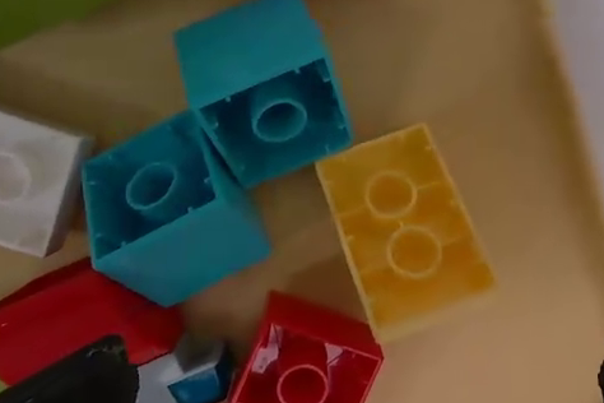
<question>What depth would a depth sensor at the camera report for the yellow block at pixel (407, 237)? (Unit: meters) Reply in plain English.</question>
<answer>It's roughly 0.125m from the lens.</answer>
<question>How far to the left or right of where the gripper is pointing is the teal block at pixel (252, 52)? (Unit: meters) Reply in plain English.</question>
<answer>Best guess: 0.025m left.</answer>
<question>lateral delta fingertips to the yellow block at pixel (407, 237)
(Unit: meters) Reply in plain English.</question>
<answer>That's 0.010m right.</answer>
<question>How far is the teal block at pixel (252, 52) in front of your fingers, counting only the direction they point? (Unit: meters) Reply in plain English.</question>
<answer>Looks like 0.043m.</answer>
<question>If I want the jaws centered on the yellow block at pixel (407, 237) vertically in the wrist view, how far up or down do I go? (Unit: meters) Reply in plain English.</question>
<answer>Shift 0.006m up to line up.</answer>
